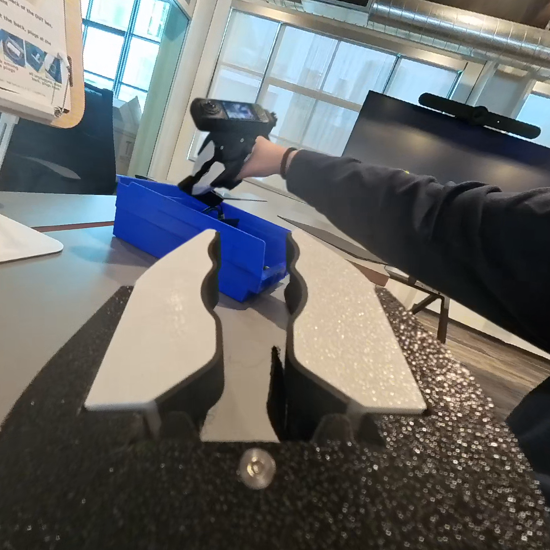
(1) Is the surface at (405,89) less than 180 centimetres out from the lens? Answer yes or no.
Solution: No
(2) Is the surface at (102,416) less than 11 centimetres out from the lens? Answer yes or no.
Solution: Yes
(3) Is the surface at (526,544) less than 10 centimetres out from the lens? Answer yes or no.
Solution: Yes
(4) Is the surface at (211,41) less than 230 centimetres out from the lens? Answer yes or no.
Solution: No
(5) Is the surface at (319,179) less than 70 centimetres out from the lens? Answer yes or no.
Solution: Yes
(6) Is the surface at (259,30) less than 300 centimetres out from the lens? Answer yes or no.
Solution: No
